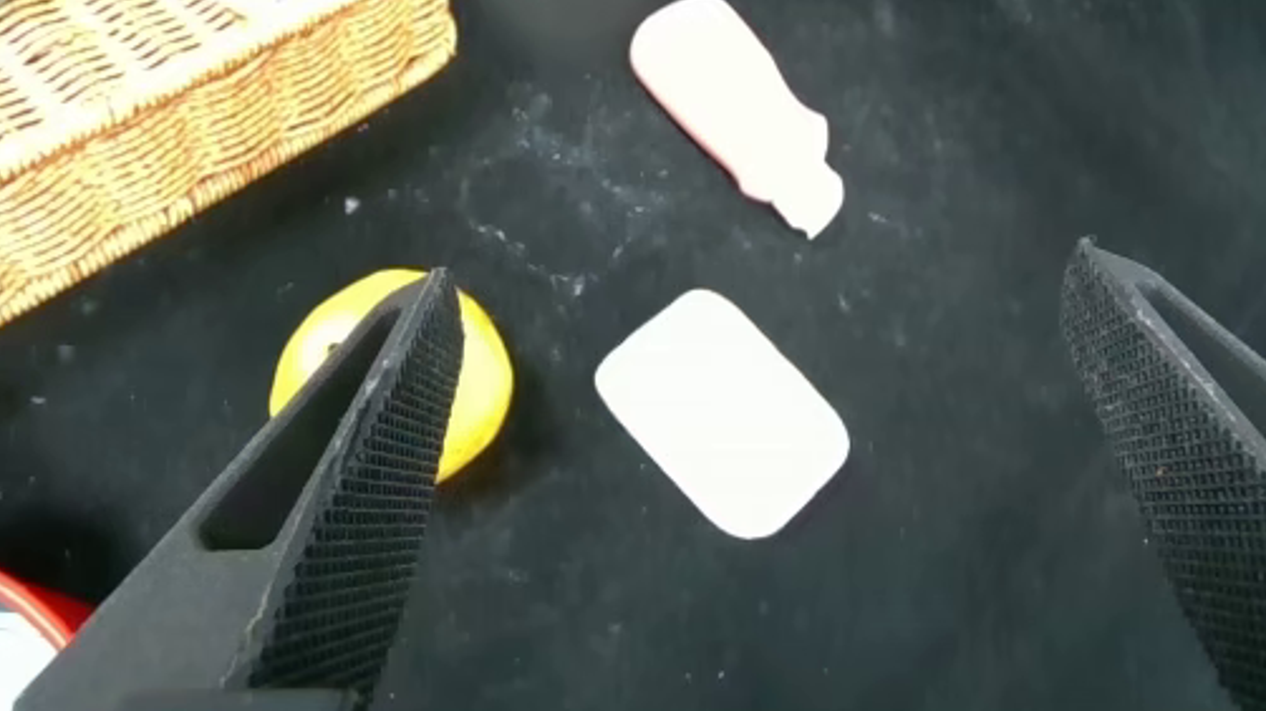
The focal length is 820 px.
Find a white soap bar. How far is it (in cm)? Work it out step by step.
Position in the image: (737, 427)
Endpoints: (644, 329), (806, 502)
Apparent size = sqrt((806 - 644)**2 + (502 - 329)**2) = 237 px
True size ~ 8.7 cm
Depth = focal length * true size / apparent size = 820 * 8.7 / 237 = 30.1 cm
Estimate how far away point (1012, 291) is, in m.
0.371
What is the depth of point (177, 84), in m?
0.242
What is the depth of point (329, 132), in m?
0.316
